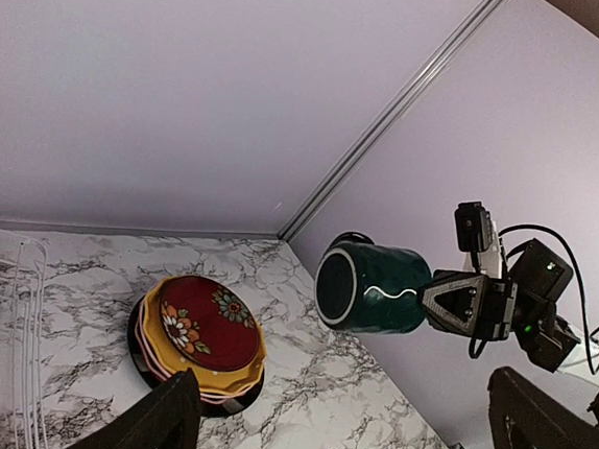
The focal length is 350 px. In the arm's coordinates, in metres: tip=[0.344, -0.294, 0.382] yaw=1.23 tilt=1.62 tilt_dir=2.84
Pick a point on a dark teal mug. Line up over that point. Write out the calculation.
Dark teal mug: pixel (369, 282)
Spot straight below the gripper: below the picture
Gap right in the picture ≈ 0.058 m
Gap up in the picture ≈ 0.170 m
Picture right, in the arm's axes = (cos(yaw), sin(yaw)) = (cos(1.23), sin(1.23)) = (0.334, 0.942)
Picture up, in the arm's axes = (-sin(yaw), cos(yaw)) = (-0.942, 0.334)
Move = gap right × picture right + gap up × picture up = 0.058 × (0.334, 0.942) + 0.170 × (-0.942, 0.334) = (-0.141, 0.111) m
Goal = tip + move = (0.344, -0.294) + (-0.141, 0.111) = (0.203, -0.183) m
Length of the move = √((-0.141)² + 0.111²) = 0.179 m
Already lined up (within 0.02 m)? 0.179 ≥ 0.02, so no
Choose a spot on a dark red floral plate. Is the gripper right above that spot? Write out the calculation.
Dark red floral plate: pixel (210, 324)
Spot straight below the gripper: below the picture
Gap right in the picture ≈ 0.000 m
Gap up in the picture ≈ 0.312 m
Picture right, in the arm's axes = (cos(yaw), sin(yaw)) = (cos(1.23), sin(1.23)) = (0.334, 0.942)
Picture up, in the arm's axes = (-sin(yaw), cos(yaw)) = (-0.942, 0.334)
Move = gap right × picture right + gap up × picture up = 0.000 × (0.334, 0.942) + 0.312 × (-0.942, 0.334) = (-0.294, 0.104) m
Goal = tip + move = (0.344, -0.294) + (-0.294, 0.104) = (0.050, -0.190) m
Length of the move = √((-0.294)² + 0.104²) = 0.312 m
Lined up (within 0.02 m)? 0.312 ≥ 0.02, so no
